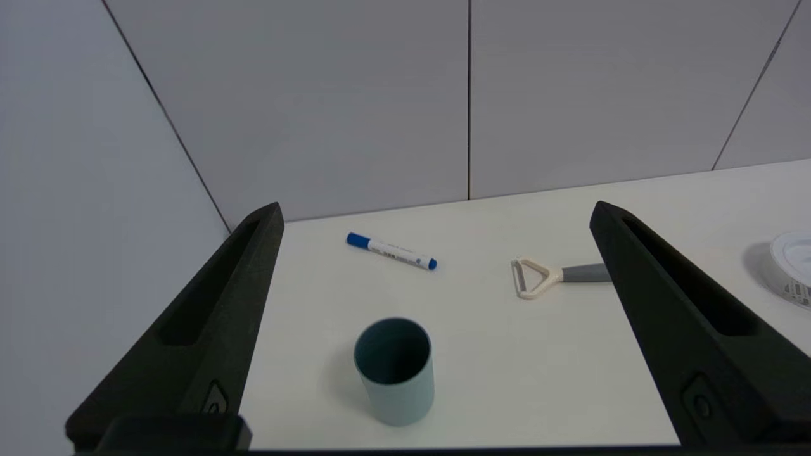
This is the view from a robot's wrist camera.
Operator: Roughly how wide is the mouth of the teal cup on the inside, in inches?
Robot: 3
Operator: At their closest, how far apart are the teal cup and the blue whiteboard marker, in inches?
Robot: 6
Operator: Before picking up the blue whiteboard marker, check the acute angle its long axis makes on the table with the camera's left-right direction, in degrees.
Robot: 28
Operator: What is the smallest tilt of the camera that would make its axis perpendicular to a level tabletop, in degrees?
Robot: 47
